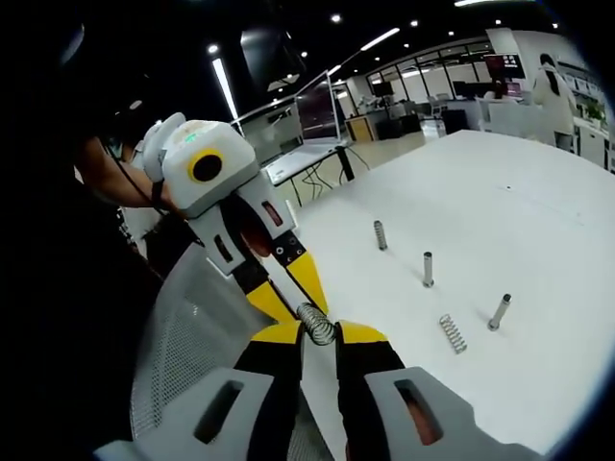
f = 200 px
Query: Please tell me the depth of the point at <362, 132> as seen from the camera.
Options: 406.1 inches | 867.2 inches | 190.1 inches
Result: 190.1 inches
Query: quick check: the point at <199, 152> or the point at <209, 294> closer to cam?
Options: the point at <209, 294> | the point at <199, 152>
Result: the point at <199, 152>
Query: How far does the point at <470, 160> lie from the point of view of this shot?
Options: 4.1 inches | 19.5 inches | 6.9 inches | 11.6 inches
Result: 19.5 inches
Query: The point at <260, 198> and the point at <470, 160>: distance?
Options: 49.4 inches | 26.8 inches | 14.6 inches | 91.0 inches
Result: 26.8 inches
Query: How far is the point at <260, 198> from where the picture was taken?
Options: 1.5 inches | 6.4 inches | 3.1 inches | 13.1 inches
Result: 6.4 inches
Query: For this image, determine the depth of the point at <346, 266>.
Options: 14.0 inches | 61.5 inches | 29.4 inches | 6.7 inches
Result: 14.0 inches
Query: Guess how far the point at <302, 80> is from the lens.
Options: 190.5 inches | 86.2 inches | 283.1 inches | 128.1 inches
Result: 190.5 inches
